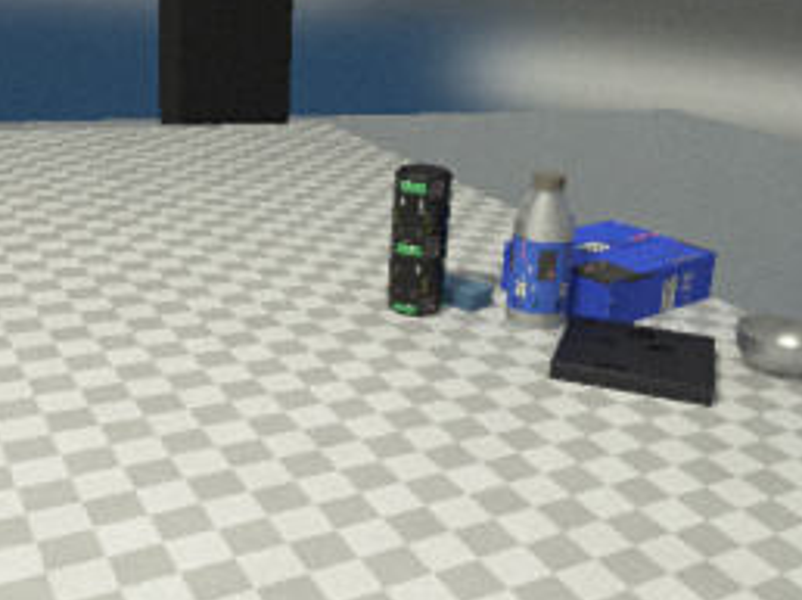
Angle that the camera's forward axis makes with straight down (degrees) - 70 deg
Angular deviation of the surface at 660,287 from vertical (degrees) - 1 deg
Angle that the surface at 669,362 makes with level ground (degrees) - 2 deg
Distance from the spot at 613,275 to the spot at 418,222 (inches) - 7 inches
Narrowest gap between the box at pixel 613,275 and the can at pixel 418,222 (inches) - 3 inches
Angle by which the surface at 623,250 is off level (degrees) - 0 deg
